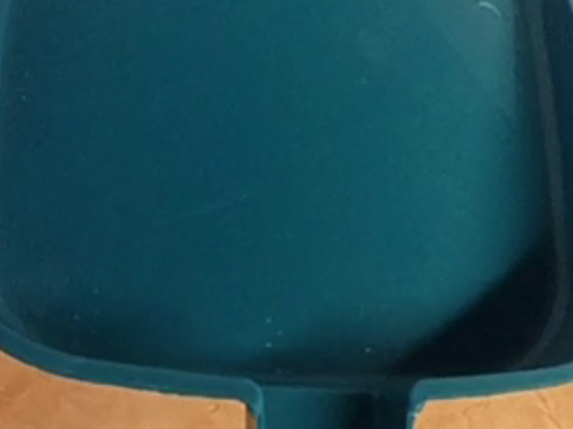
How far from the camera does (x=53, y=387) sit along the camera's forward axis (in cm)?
32.7

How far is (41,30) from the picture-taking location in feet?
0.41

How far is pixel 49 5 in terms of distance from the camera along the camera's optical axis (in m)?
0.13

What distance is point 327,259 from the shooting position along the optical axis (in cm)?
12.1

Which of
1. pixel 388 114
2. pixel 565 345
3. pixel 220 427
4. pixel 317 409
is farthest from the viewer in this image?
pixel 220 427

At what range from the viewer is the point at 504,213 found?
0.13m

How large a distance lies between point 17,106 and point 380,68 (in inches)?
2.60

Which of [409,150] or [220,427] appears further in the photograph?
[220,427]

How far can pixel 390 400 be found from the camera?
91 millimetres

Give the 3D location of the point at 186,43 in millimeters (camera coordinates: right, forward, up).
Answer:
(-18, 130, 31)

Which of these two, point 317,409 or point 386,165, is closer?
point 317,409

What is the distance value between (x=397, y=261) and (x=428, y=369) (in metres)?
0.02

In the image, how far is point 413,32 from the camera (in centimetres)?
14.2

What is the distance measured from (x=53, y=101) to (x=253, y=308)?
0.157 feet

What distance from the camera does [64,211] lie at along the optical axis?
0.374ft

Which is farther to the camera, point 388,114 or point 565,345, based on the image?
point 388,114

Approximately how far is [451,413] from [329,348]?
28.8 centimetres

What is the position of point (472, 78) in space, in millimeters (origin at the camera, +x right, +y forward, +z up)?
(36, 141, 26)

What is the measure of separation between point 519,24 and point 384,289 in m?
0.07

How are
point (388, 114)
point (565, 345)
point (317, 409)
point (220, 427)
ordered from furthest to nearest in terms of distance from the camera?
point (220, 427), point (388, 114), point (565, 345), point (317, 409)

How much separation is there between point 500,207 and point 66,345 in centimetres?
7.8

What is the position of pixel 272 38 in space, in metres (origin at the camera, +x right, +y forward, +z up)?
(-0.003, 0.134, 0.032)

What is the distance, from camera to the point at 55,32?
0.12m
